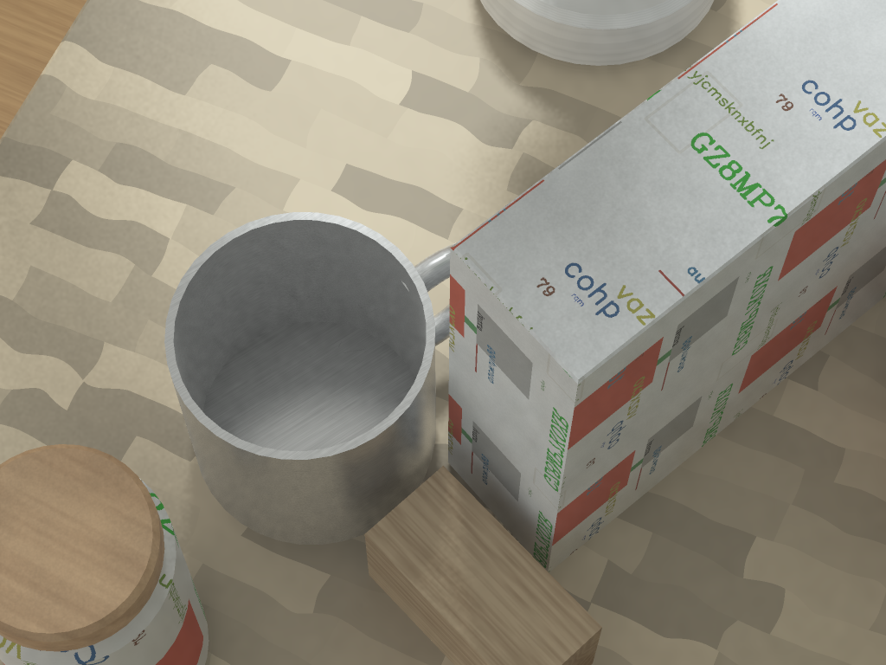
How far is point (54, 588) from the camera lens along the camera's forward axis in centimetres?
61.8

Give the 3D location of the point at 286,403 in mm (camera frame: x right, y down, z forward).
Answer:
(-58, 26, 772)

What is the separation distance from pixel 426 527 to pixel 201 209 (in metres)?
0.18

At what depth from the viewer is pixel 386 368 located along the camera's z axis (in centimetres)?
77.8

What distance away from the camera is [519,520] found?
0.73 metres

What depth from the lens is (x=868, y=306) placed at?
2.576 ft

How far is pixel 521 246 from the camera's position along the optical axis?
23.64 inches

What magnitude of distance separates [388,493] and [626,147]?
18.0cm

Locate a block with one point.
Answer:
(474, 583)

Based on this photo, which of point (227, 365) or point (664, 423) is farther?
point (227, 365)

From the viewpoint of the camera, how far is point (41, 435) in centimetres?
77.1

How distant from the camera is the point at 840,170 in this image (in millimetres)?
611

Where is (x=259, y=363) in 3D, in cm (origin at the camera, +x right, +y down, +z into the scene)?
(-6.9, 1.2, 77.9)

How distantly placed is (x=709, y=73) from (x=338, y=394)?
0.711 feet

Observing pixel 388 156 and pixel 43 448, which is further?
pixel 388 156

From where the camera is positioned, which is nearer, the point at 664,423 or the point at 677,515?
the point at 664,423

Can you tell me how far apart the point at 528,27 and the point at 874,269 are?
175mm

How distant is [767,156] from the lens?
0.61 m
